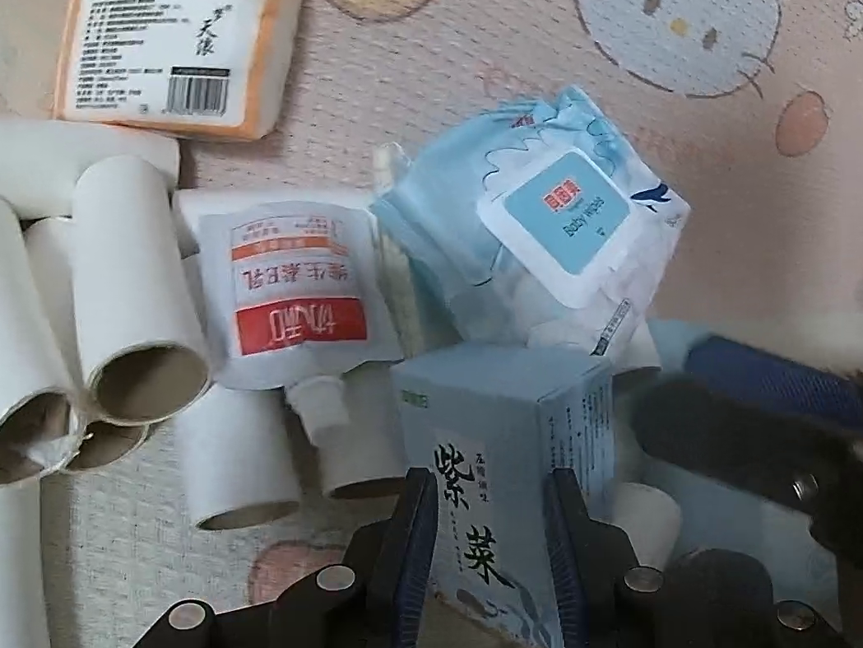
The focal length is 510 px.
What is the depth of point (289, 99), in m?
0.198
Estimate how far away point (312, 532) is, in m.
0.168
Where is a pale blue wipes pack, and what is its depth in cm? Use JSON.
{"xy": [531, 216], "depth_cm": 19.9}
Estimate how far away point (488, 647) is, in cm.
17.6
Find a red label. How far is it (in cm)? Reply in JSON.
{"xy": [284, 324], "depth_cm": 15.5}
